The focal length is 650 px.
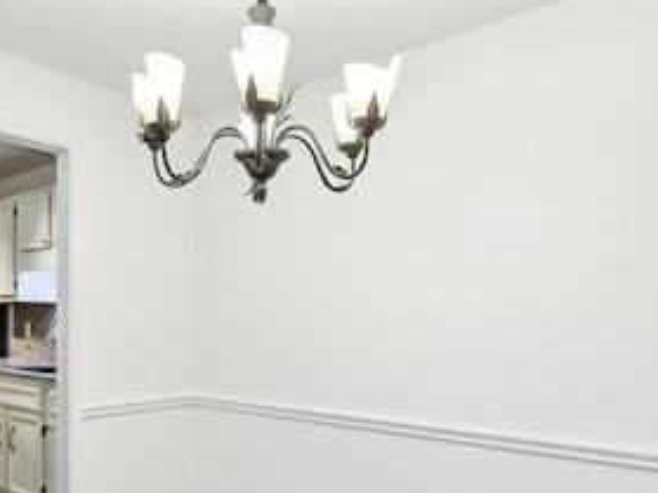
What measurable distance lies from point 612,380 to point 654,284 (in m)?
0.35

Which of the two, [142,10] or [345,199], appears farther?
[345,199]

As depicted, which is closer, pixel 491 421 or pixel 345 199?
pixel 491 421

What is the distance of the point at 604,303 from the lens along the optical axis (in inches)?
95.5

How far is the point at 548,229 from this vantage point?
2.57 m

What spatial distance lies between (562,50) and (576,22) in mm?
98

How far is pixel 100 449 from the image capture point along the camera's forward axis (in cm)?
303

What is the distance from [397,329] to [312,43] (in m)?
1.25

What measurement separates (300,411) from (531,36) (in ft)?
6.02

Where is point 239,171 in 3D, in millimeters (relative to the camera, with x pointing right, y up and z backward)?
(-494, 376, -3486)

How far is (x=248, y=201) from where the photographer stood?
341 cm

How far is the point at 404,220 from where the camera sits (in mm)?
2915

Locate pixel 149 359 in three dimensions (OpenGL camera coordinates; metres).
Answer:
(-0.97, -0.61, -3.35)

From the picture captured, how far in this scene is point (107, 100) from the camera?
10.7ft

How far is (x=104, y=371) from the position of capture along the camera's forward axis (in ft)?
10.2

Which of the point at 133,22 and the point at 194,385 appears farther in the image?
the point at 194,385

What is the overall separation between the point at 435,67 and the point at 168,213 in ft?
5.05

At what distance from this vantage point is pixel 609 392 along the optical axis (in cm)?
238

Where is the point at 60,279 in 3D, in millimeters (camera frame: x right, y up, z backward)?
(-1314, -163, -3032)

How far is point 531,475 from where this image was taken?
97.9 inches

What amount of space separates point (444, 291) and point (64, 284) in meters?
1.74
